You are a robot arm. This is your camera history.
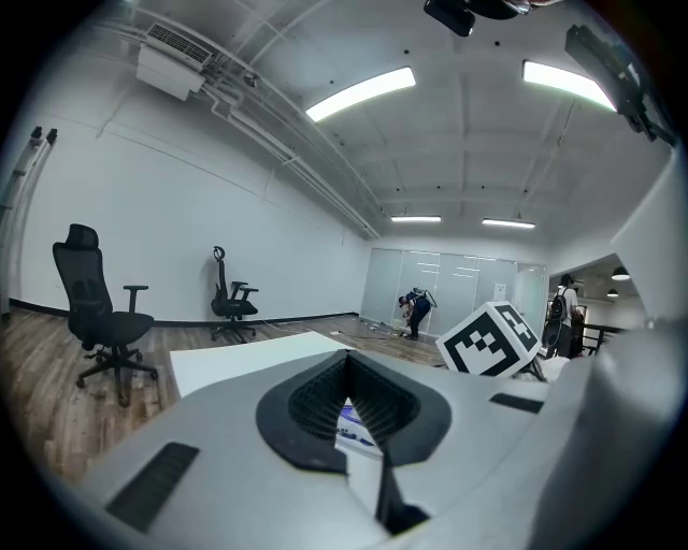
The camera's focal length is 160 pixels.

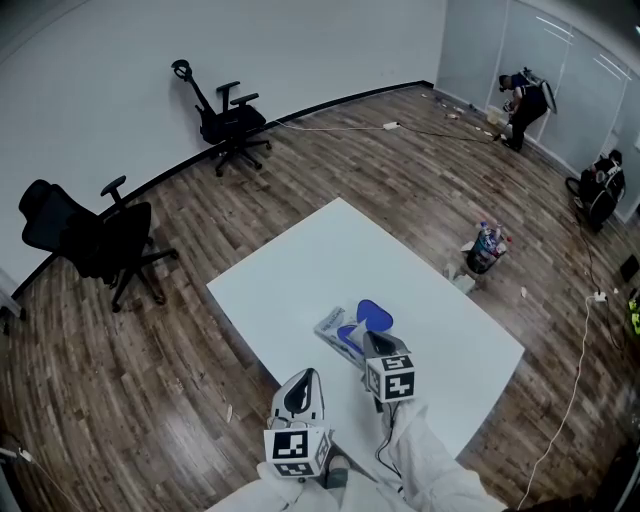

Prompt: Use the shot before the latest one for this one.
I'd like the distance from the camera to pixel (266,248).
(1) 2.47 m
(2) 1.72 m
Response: 1

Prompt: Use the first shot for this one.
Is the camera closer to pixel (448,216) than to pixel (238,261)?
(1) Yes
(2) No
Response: 2

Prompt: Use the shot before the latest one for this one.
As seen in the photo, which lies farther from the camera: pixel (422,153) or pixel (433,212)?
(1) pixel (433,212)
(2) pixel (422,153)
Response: 1

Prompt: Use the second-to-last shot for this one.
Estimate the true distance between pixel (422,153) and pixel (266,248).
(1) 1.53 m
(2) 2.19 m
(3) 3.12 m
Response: 3

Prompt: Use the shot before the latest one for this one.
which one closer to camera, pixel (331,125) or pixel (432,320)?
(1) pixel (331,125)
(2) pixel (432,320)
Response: 1

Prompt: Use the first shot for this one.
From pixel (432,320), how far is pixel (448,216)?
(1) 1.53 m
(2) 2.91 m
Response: 2

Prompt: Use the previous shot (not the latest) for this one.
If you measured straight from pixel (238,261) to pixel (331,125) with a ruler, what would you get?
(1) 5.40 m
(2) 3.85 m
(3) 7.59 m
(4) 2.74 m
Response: 4

